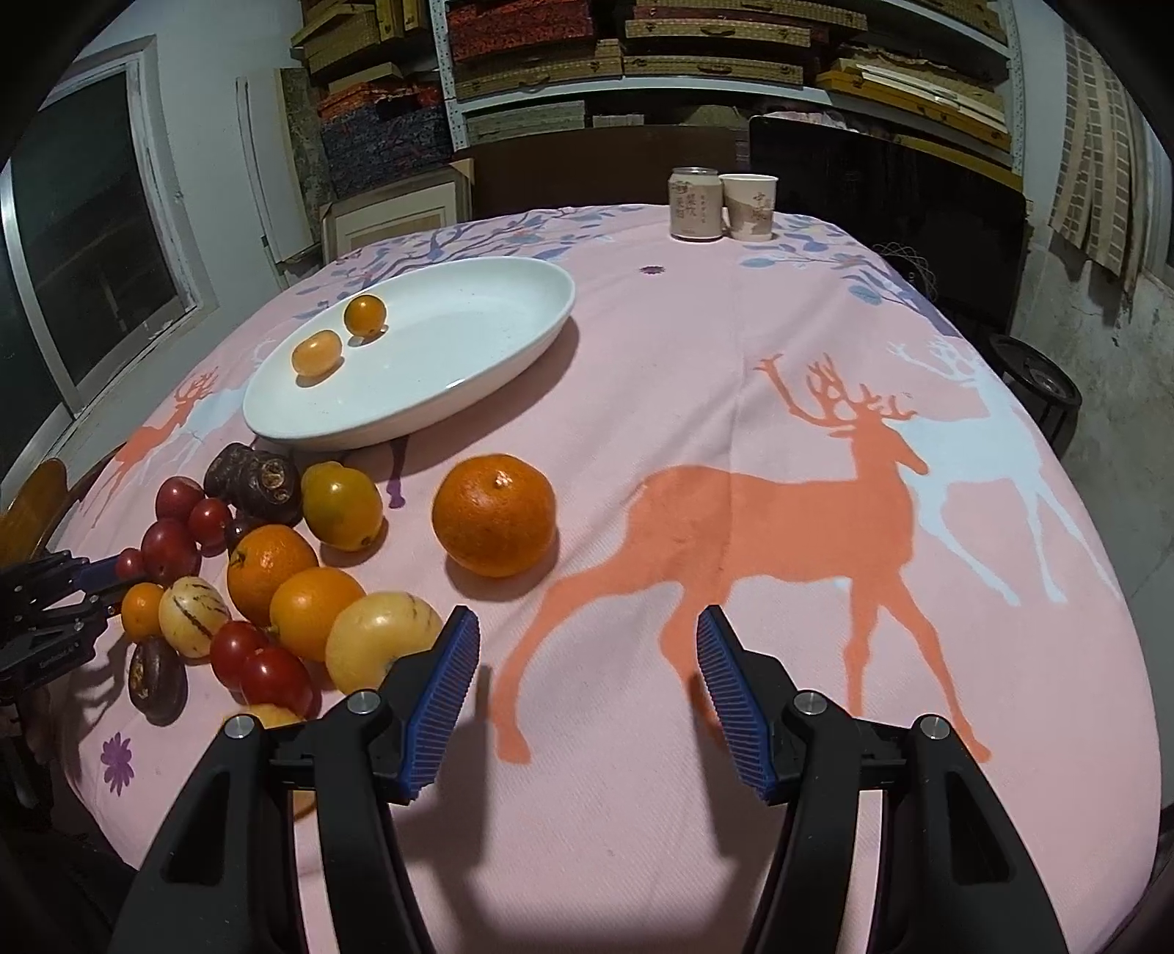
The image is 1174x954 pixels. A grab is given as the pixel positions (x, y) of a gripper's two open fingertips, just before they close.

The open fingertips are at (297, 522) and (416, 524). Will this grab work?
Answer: Yes

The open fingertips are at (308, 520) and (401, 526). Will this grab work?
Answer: Yes

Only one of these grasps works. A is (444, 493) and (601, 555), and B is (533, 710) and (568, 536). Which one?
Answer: A

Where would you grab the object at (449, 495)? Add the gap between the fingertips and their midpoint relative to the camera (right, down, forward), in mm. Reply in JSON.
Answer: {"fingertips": [[422, 567], [583, 503]], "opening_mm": 70, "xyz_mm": [-35, 14, 177]}

